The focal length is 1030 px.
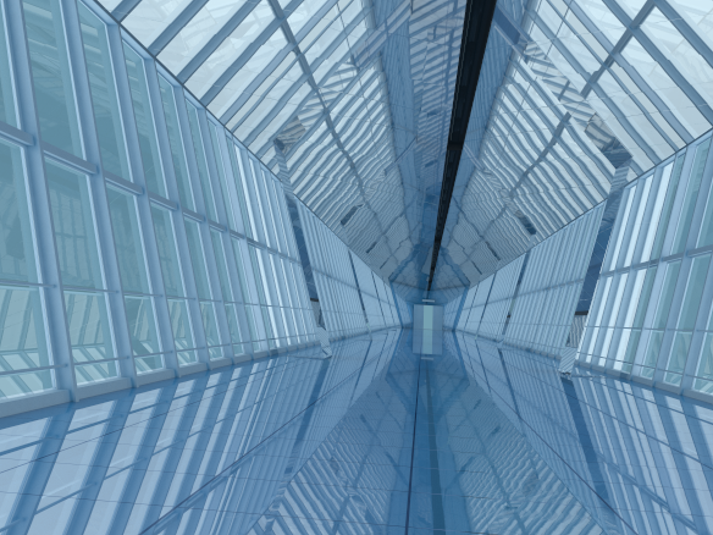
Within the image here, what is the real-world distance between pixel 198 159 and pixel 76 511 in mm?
28733

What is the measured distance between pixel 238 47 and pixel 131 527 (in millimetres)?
9679

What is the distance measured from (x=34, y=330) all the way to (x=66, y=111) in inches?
259

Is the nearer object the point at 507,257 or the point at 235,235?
the point at 235,235

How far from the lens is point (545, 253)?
134 feet

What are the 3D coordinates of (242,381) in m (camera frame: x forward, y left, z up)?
(13.46, 1.40, -1.32)

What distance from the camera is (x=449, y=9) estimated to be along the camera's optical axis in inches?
370

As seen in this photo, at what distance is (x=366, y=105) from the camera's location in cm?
1534

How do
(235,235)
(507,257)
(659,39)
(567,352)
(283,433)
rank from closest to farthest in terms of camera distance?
1. (283,433)
2. (659,39)
3. (235,235)
4. (567,352)
5. (507,257)

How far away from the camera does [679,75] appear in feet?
44.9

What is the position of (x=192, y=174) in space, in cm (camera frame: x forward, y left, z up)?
(1766, 277, 153)

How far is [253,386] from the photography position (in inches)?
502

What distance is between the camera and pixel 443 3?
9.24 metres

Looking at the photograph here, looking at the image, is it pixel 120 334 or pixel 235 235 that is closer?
pixel 120 334

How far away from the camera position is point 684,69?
13.3 metres

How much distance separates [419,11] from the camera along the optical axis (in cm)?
971

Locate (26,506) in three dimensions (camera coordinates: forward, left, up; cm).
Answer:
(477, 140, -97)

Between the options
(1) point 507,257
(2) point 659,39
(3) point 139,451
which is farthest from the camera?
(1) point 507,257

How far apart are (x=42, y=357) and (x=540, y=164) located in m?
13.7

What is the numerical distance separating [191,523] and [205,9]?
26.6ft

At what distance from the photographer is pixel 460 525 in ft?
16.6

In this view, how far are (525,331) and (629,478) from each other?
33.9 metres

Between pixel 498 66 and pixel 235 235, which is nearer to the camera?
pixel 498 66
